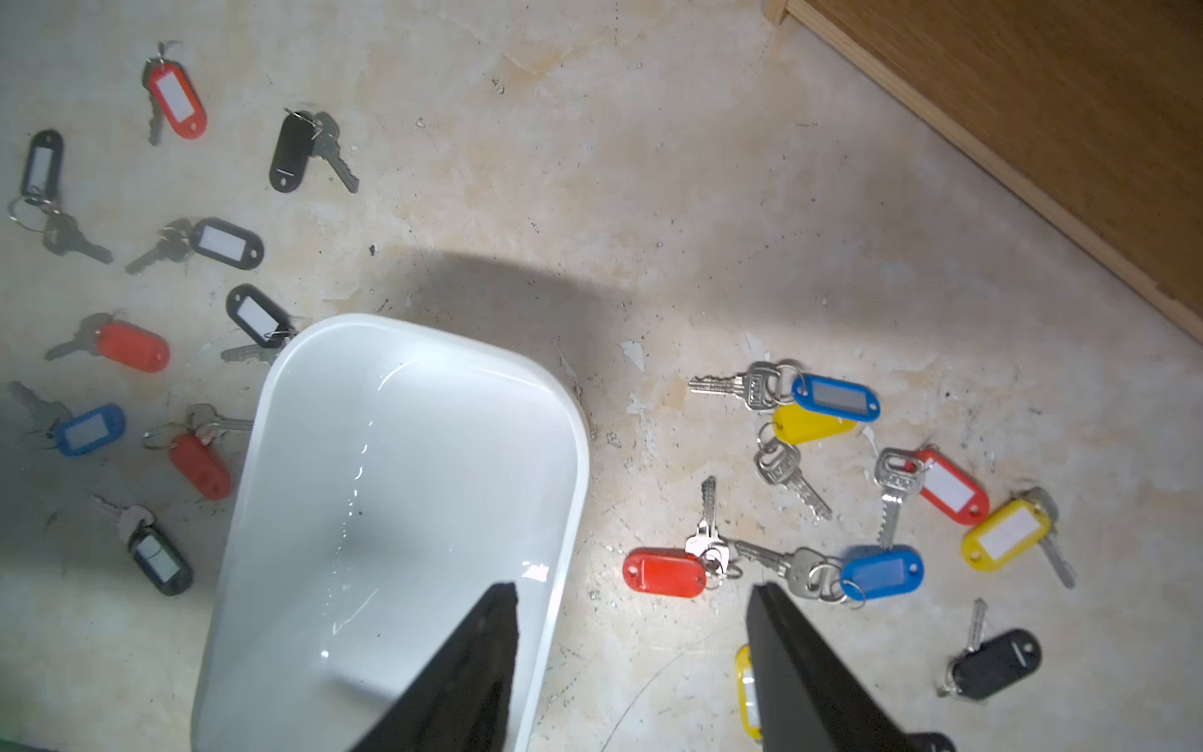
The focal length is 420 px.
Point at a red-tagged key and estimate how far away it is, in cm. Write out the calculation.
Location: (658, 570)
Edge pixels: (623, 566), (705, 576)
Apparent span = sqrt((705 - 623)**2 + (576 - 566)**2) = 83 px
Real span ~ 4.9 cm
Depth = focal length * real span / apparent span = 420 * 4.9 / 83 = 24.8 cm
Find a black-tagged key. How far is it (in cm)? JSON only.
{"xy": [257, 314], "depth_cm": 27.4}
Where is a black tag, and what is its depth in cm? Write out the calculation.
Location: (298, 131)
Edge pixels: (282, 191), (303, 111)
Apparent span = sqrt((303 - 282)**2 + (191 - 111)**2) = 83 px
Real span ~ 5.0 cm
Depth = focal length * real span / apparent span = 420 * 5.0 / 83 = 25.3 cm
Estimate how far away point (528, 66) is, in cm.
25.9
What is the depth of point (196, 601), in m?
0.279
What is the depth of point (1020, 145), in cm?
21.6
